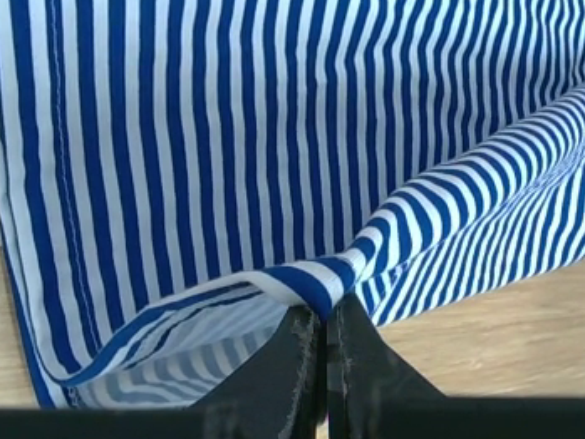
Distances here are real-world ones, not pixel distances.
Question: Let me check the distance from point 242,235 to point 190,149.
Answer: approx. 0.037 m

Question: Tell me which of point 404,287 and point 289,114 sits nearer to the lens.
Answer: point 289,114

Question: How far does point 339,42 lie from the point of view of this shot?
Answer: approx. 0.253 m

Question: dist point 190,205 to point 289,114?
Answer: approx. 0.051 m

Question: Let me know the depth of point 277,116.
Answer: approx. 0.245 m

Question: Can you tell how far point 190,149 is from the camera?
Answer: approx. 0.228 m

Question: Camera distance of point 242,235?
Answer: approx. 0.244 m

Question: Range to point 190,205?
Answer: approx. 0.232 m

